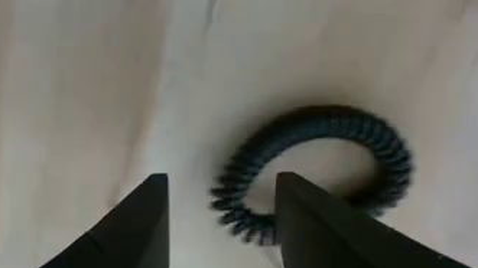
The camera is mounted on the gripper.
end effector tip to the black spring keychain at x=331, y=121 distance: 40 mm
